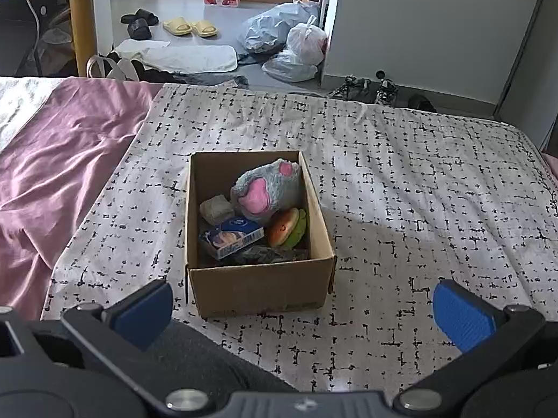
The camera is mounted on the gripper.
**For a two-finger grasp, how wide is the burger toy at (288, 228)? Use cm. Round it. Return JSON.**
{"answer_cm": 5}

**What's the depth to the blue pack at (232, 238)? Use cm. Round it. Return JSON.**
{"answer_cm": 48}

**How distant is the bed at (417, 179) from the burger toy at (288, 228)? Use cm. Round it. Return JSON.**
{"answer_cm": 31}

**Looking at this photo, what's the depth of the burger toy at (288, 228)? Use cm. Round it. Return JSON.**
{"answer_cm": 50}

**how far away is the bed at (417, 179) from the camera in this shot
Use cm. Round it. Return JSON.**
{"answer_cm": 70}

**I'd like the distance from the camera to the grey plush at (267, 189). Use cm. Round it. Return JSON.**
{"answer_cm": 50}

